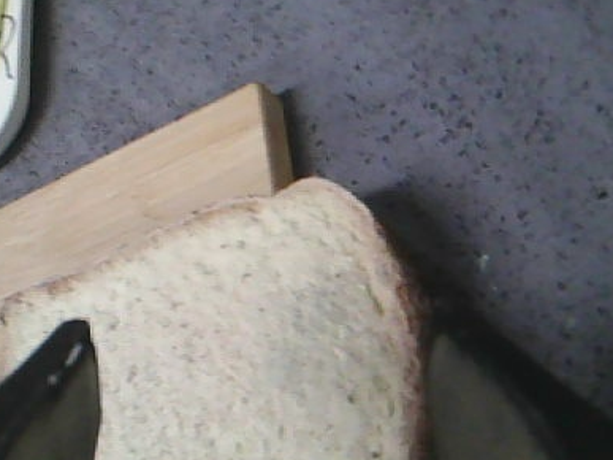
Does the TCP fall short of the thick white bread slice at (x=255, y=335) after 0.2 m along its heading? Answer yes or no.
No
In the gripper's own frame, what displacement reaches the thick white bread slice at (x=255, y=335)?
0.003 m to the left, 0.046 m down, 0.077 m forward
